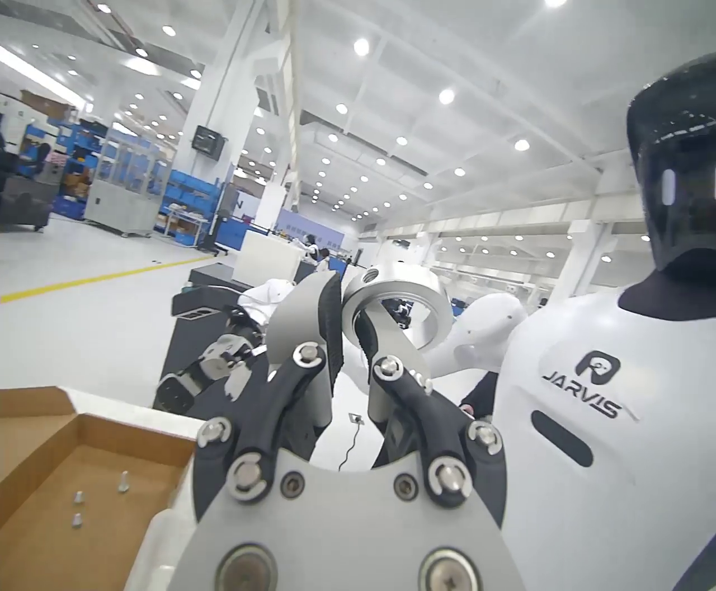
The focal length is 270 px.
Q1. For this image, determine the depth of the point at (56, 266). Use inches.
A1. Its depth is about 105.5 inches.

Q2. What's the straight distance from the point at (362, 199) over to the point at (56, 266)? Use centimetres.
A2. The distance is about 676.2 centimetres.

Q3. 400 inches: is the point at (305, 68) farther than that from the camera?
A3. no

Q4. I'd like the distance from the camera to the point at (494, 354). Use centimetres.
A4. 46.4 centimetres.

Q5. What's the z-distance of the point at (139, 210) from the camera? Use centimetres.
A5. It's 505.9 centimetres away.

